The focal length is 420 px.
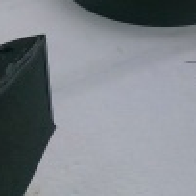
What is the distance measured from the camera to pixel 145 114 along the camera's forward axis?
8.63 inches

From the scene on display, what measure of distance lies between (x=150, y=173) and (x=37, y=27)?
0.459ft

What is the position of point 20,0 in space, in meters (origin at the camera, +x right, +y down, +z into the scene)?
(-0.056, -0.072, 0.313)

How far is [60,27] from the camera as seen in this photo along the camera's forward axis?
0.284m

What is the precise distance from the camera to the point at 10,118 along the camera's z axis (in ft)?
0.284

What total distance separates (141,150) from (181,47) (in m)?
0.092

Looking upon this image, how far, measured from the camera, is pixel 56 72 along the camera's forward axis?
0.249m

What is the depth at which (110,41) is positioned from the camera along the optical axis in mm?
271

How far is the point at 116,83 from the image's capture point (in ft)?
0.783

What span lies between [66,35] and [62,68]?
0.036 meters

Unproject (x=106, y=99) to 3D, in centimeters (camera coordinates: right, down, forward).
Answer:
(0.5, 0.0, 22.9)

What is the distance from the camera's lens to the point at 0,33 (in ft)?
0.921

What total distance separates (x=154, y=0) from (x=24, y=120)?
0.641 ft

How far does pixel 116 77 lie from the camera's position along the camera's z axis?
242mm

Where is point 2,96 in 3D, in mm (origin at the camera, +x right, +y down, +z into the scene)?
(-18, 0, 83)

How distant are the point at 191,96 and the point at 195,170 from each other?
50mm

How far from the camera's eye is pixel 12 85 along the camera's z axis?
0.086m
